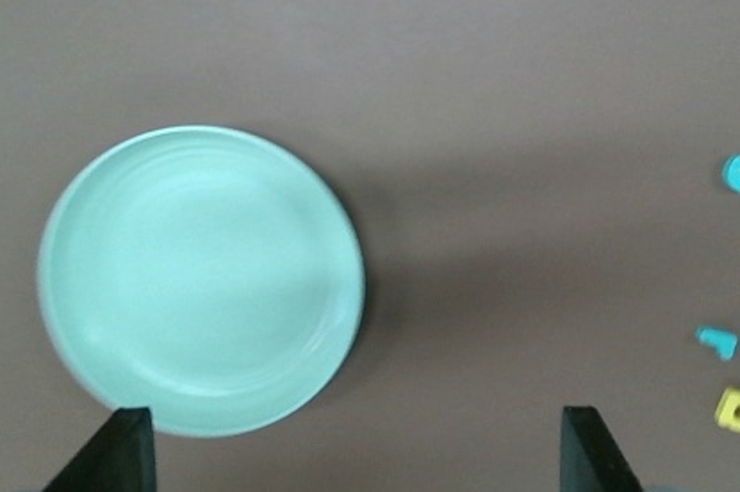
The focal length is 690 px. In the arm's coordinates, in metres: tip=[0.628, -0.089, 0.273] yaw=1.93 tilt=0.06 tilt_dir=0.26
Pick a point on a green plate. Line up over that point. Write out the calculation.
Green plate: pixel (202, 277)
Going straight down, the gripper lands at: (390, 191)
Error right in the picture ≈ -0.121 m
Error up in the picture ≈ -0.052 m
Picture right, in the arm's axes = (cos(yaw), sin(yaw)) = (cos(1.93), sin(1.93)) = (-0.352, 0.936)
Picture up, in the arm's axes = (-sin(yaw), cos(yaw)) = (-0.936, -0.352)
Move = error right · picture right + error up · picture up = -0.121 · (-0.352, 0.936) + (-0.052) · (-0.936, -0.352) = (0.091, -0.095) m
Target = tip + move = (0.628, -0.089) + (0.091, -0.095) = (0.719, -0.184) m
Distance to move = √(0.091² + (-0.095)²) = 0.132 m
Lined up to begin with (within 0.02 m)? 0.132 ≥ 0.02, so no
